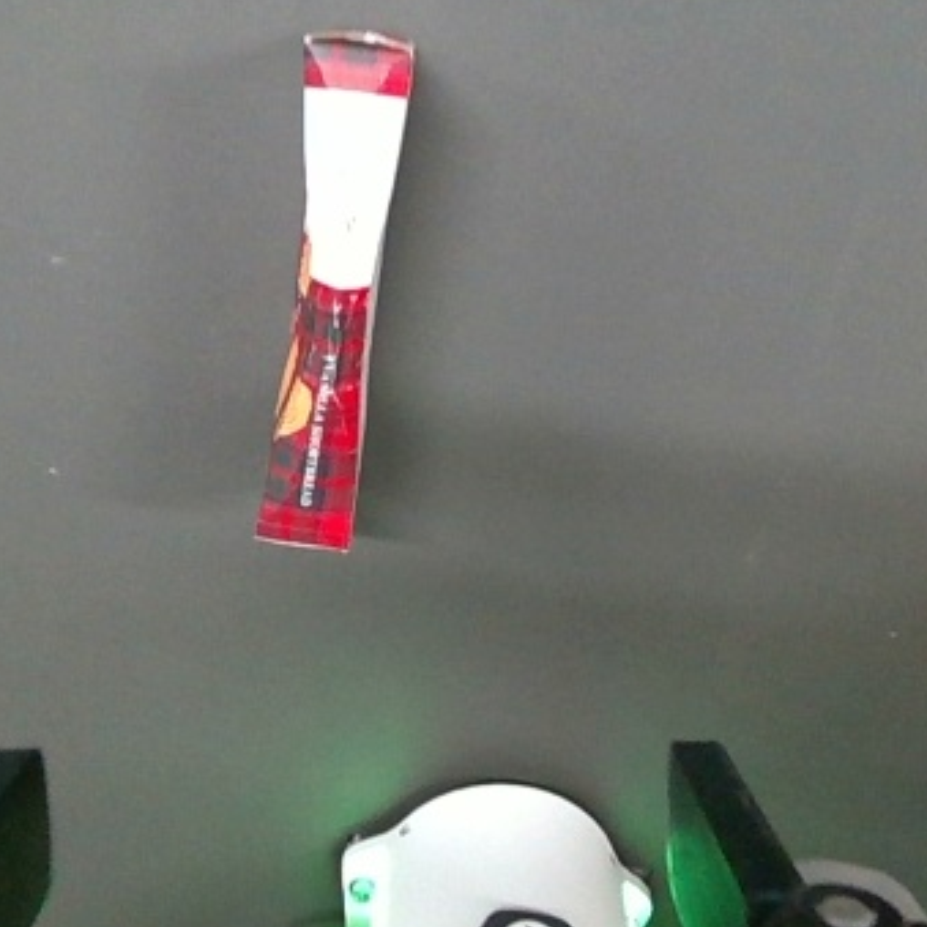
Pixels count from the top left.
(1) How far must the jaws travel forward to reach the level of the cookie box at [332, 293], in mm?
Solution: about 262 mm
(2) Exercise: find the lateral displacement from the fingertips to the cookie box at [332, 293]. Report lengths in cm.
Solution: 2.4 cm to the left
